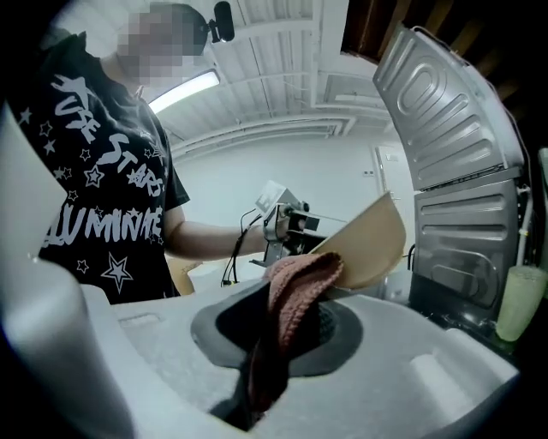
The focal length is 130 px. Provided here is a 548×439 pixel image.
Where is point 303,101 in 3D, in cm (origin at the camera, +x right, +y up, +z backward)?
(42.6, 178.1, -162.3)

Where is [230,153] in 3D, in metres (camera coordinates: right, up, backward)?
(-0.870, 1.172, -2.265)

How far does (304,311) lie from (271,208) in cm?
16.4

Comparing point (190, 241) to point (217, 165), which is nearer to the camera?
point (190, 241)

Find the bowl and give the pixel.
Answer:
[370, 243]

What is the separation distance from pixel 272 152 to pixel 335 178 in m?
1.158

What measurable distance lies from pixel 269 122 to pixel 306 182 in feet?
3.677

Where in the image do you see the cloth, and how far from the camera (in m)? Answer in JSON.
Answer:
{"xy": [300, 284], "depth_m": 0.086}

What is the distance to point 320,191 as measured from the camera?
1.989 metres

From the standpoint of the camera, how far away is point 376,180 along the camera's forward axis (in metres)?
1.839

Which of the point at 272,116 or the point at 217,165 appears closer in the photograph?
the point at 272,116

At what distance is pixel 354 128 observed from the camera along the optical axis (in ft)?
6.282

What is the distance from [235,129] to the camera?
1.853 metres

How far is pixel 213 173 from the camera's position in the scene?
2305 mm

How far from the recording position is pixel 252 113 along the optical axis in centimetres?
183.7

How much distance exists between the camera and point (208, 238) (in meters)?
0.259

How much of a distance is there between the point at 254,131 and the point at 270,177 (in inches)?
31.77

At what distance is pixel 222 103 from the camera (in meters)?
1.537

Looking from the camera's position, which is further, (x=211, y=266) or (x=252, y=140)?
(x=252, y=140)
